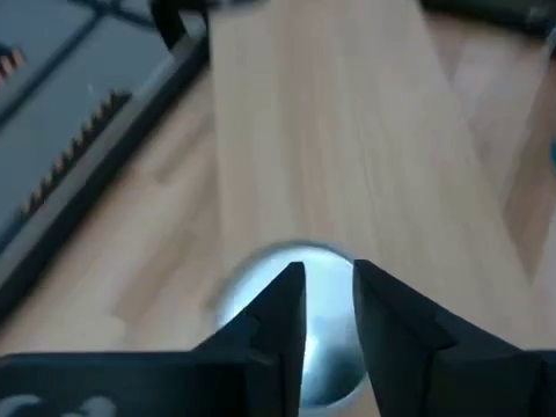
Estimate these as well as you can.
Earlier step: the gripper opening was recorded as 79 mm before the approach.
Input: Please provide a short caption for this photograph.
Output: Gripper above a wooden work surface
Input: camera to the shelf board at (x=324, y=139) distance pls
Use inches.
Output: approximately 11.8 inches
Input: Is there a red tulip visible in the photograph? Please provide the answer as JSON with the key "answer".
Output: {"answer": "no"}
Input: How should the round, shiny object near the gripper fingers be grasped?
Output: Gently, by opposite edges
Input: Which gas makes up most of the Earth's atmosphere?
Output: Nitrogen
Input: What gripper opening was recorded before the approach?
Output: 79 mm
